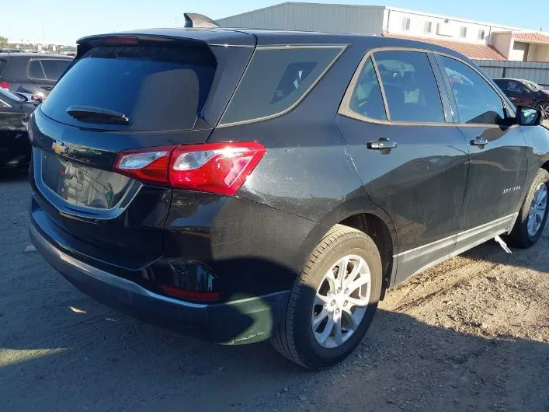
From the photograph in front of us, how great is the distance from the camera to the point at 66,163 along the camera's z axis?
9.43ft

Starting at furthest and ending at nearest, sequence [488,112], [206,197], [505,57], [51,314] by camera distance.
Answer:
[505,57] → [488,112] → [51,314] → [206,197]

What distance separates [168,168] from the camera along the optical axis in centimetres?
241

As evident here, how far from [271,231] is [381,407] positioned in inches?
44.8

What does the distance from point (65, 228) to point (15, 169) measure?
4.80 meters

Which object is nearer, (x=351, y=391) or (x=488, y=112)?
(x=351, y=391)

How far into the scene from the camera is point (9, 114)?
22.8 ft

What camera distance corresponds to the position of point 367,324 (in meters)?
3.34

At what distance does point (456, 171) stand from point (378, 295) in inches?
43.7

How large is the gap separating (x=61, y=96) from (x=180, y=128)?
110 centimetres

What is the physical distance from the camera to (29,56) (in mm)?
11019

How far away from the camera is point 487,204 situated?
427cm

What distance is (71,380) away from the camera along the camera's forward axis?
299 cm

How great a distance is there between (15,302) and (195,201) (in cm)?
216

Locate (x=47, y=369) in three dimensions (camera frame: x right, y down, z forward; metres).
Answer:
(-1.30, 0.93, 3.09)

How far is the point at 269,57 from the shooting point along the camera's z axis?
9.08 feet

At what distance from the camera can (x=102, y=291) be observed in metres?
2.75

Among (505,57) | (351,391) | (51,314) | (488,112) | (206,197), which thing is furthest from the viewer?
(505,57)

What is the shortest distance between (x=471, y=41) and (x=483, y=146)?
139ft

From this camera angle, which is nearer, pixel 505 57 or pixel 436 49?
pixel 436 49

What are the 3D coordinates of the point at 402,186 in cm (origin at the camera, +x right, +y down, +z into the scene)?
(80, -12, 327)

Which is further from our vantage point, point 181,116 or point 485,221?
point 485,221

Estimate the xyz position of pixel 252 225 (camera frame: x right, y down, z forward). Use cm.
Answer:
(-10, 9, 253)
